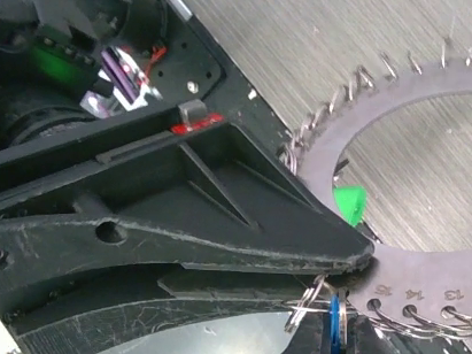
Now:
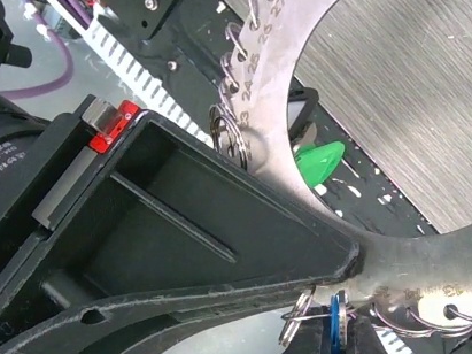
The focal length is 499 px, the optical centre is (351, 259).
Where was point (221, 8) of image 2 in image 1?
[252, 95]
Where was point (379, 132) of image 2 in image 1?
[382, 208]
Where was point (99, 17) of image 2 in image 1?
[145, 95]
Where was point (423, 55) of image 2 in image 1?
[424, 145]
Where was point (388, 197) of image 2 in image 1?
hidden
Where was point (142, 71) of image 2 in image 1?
hidden
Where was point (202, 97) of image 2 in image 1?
hidden
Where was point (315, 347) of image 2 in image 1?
on the gripper
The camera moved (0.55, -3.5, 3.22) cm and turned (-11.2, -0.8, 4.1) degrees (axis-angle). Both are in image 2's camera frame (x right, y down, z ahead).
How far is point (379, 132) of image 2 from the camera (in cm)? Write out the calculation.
Match in image 1: (382, 208)
Lens distortion: small
Without the rotation = (382, 208) rotated by (11.2, 0.8, -4.1) degrees = (383, 104)
Parallax in y = 104 - 132 = -28 px
Pixels from centre = 104 - 259 = -155 px
Depth = (focal length · move down - pixels from centre · move ahead) / parallax = (499 · (-3.5) - (-155) · 3.22) / (-28) = (-1746.5 - (-499.1)) / (-28) = -1247.4 / (-28) = 44.6 cm
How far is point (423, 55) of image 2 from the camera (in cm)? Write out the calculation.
Match in image 1: (424, 145)
Lens distortion: small
Without the rotation = (424, 145) rotated by (11.2, 0.8, -4.1) degrees = (424, 30)
Parallax in y = 30 - 55 = -25 px
Pixels from centre = 30 - 259 = -229 px
Depth = (focal length · move down - pixels from centre · move ahead) / parallax = (499 · (-3.5) - (-229) · 3.22) / (-25) = (-1746.5 - (-737.38)) / (-25) = -1009.12 / (-25) = 40.4 cm
